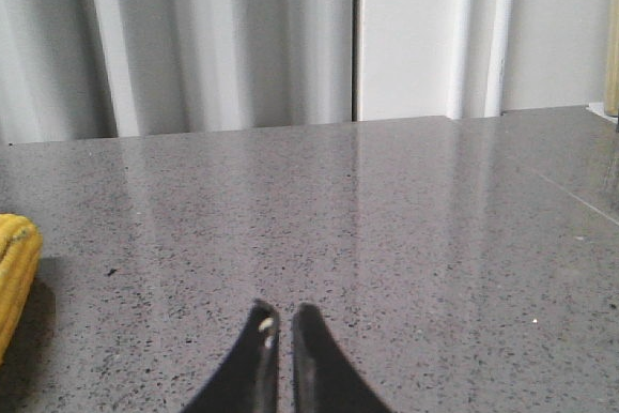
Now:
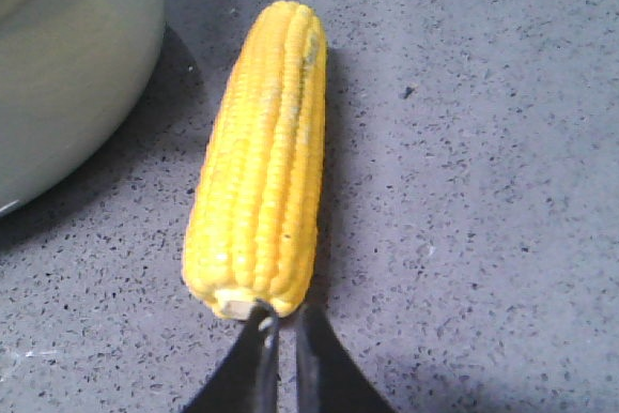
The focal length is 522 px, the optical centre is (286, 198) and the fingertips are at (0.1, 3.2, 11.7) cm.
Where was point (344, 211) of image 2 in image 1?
[44, 347]
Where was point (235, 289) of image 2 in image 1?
out of view
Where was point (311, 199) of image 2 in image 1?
[0, 313]
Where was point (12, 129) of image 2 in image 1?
out of view
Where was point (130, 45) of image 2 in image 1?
out of view
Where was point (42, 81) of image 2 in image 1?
out of view
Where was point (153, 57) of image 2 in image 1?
out of view
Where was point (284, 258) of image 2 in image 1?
out of view
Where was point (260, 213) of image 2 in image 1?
out of view
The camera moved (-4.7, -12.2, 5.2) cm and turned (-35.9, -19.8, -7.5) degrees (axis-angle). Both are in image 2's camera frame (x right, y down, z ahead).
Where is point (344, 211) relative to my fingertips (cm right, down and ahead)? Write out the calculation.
Match in image 1: (44, 347)
Lens distortion: small
Corrected for the turn = (44, 347) rotated by (35.9, 19.8, 7.5) degrees = (245, -13)
Shift in y = -13 - 211 = -224 px
Pixels from centre = -13 - 198 = -211 px
Depth = (focal length * move down - pixels from centre * move ahead) / shift = (522 * (-12.2) - (-211) * 5.2) / (-224) = (-6368.4 - (-1097.2)) / (-224) = -5271.2 / (-224) = 23.5 cm
Right of the camera = (x - centre x) * depth / focal length = (344 - 286) * 23.5 / 522 = 2.6 cm
Down from the camera = (y - centre y) * depth / focal length = (211 - 198) * 23.5 / 522 = 0.6 cm
From the fingertips = (right, down, depth) - fingertips = (2.6, 0.6, 23.5) - (0.1, 3.2, 11.7) = (2.5, -2.6, 11.8) cm
Between the fingers? no
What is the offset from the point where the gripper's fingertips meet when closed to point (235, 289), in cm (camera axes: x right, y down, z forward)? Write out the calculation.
Match in image 1: out of view, so can't triangulate
Depth by eye ~ 18.1 cm
Right of the camera = (x - centre x) * depth / focal length = (235 - 286) * 18.1 / 522 = -1.8 cm
Down from the camera = (y - centre y) * depth / focal length = (289 - 198) * 18.1 / 522 = 3.2 cm
From the fingertips = (right, down, depth) - fingertips = (-1.8, 3.2, 18.1) - (0.1, 3.2, 11.7) = (-1.9, 0.0, 6.4) cm
Between the fingers? no
